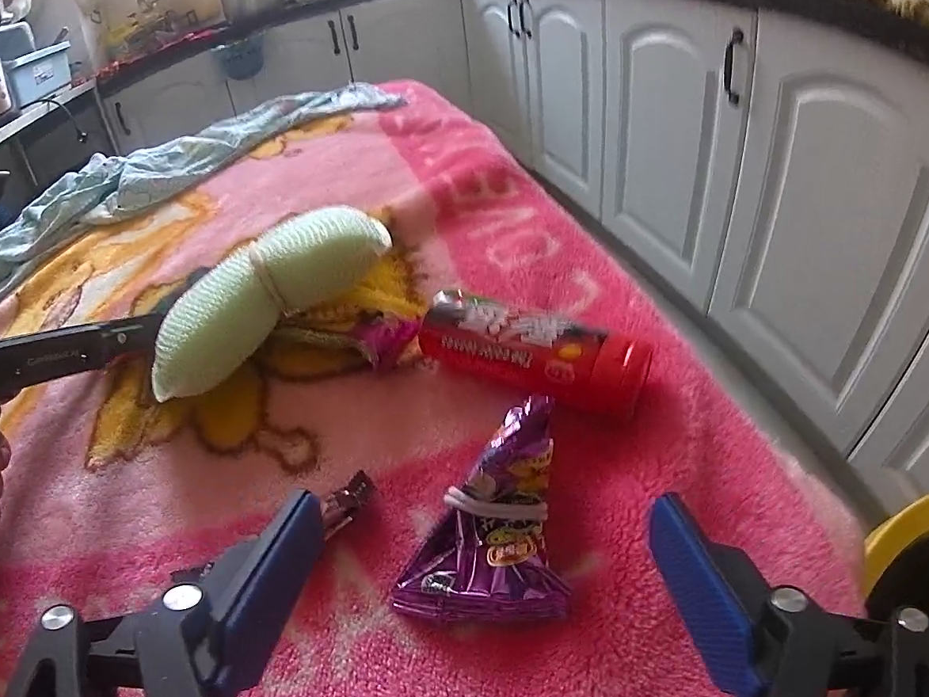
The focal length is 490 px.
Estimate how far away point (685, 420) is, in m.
0.169
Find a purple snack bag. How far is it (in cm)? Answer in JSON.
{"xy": [491, 540], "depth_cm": 13.9}
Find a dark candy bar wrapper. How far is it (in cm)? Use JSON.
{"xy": [344, 502], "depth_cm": 15.5}
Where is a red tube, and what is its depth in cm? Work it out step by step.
Location: (538, 358)
Edges: (522, 390), (547, 311)
Apparent size = √((547 - 522)² + (390 - 311)²) = 83 px
Actual size ≈ 3.1 cm
Distance = focal length · actual size / apparent size = 490 · 3.1 / 83 = 18.3 cm
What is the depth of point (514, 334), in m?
0.181
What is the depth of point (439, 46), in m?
1.398
